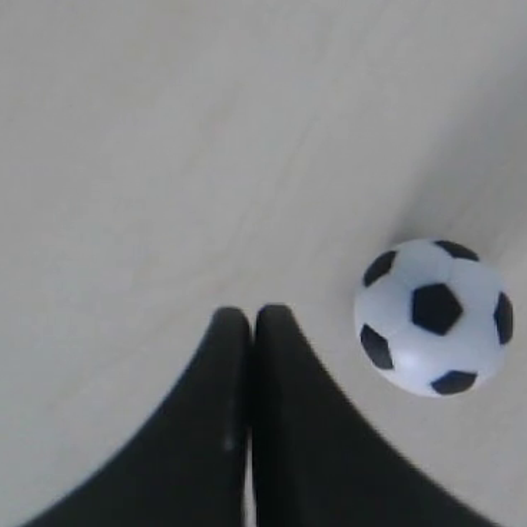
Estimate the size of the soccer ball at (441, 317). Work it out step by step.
Actual span: about 3.3 cm
Opposite edges: (355, 317), (511, 317)
Span in the image = 511 - 355 = 156 px
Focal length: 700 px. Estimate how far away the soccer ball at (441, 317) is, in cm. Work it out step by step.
Distance = focal length * actual span / span in the image = 700 * 3.3 / 156 = 14.8 cm
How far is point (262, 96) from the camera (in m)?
0.172
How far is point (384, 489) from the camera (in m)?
0.068
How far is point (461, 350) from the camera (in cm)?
14.8
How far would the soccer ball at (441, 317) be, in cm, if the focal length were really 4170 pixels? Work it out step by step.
Distance = focal length * actual span / span in the image = 4170 * 3.3 / 156 = 88.2 cm
